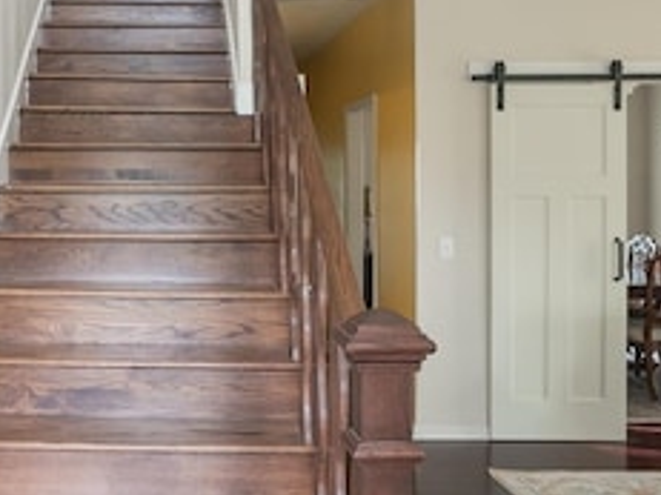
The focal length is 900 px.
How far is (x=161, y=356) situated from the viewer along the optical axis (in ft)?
9.45

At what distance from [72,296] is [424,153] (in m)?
2.94

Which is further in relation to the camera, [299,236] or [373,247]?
[373,247]

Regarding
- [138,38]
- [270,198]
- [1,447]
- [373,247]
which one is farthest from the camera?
[373,247]

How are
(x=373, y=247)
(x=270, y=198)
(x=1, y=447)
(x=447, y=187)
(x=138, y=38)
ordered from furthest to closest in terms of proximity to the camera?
1. (x=373, y=247)
2. (x=447, y=187)
3. (x=138, y=38)
4. (x=270, y=198)
5. (x=1, y=447)

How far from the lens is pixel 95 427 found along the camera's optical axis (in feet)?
8.53

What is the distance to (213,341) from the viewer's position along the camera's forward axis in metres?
3.00

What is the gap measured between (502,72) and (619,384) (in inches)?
75.2

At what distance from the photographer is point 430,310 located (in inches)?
215

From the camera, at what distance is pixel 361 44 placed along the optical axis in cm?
672

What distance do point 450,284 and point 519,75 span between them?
4.11ft

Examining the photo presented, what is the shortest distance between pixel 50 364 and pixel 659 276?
5004 millimetres

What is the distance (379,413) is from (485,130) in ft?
12.4

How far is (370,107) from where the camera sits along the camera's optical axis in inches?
257

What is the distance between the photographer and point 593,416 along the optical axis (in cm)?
570

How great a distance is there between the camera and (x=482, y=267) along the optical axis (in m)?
5.52

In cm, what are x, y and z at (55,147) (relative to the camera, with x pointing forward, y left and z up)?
(367, 117, 43)

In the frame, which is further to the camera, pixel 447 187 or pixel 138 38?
pixel 447 187

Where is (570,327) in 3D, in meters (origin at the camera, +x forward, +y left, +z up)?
(5.60, -1.30, -0.44)

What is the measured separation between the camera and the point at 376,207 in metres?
6.45

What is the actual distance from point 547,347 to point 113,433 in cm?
352

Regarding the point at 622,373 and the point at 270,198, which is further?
the point at 622,373

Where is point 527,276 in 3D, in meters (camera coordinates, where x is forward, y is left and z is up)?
(5.53, -1.07, -0.15)
